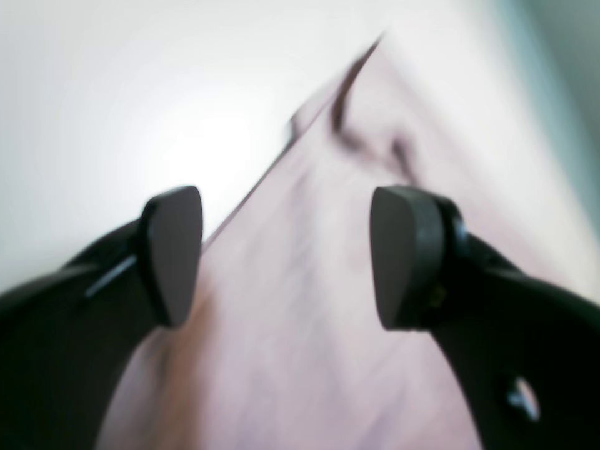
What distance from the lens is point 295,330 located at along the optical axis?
0.23m

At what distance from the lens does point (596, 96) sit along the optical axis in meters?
0.48

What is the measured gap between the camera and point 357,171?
28.7 centimetres

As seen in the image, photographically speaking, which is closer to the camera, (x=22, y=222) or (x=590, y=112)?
(x=22, y=222)

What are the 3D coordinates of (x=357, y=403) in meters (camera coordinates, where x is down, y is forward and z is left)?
(0.134, 0.255, -0.043)

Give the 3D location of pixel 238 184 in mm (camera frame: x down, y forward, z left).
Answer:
(-27, 226, 41)

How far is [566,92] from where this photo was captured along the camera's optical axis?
19.63 inches

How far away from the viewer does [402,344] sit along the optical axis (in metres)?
0.29

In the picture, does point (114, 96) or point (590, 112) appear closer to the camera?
point (114, 96)

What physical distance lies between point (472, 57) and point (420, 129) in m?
0.16

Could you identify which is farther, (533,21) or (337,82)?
(533,21)

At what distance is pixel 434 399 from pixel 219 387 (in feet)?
0.67

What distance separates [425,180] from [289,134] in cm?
15.5

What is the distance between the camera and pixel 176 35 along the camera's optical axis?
21.8 cm

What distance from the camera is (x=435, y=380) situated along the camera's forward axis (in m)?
0.30

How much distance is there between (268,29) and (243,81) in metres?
0.05

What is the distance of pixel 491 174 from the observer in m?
0.40

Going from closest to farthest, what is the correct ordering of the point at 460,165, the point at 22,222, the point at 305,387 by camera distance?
the point at 22,222 → the point at 305,387 → the point at 460,165

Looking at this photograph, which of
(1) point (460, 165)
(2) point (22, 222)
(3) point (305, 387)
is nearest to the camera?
(2) point (22, 222)

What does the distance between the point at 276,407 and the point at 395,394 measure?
112 mm

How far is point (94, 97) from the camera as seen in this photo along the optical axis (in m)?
0.19

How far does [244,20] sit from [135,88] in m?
0.10

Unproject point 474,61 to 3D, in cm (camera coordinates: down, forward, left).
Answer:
(-20.0, 42.1, -21.3)
